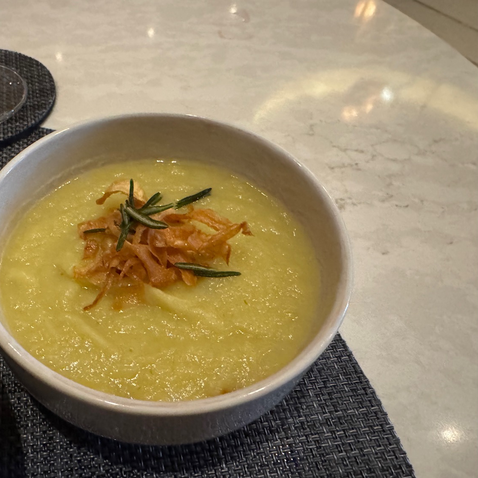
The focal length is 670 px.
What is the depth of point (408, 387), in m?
0.277
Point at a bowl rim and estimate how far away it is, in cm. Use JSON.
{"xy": [134, 403], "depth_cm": 20.3}
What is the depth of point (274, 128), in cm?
39.8
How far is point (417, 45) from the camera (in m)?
0.457
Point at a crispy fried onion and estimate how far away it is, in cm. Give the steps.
Position in the image: (150, 248)
Edge pixels: (75, 266), (248, 228)
Apparent size = √((248 - 75)² + (266 - 228)²) = 177 px
True size ≈ 7.1 cm
Distance from the camera = focal length × true size / apparent size = 670 × 7.1 / 177 = 26.9 cm
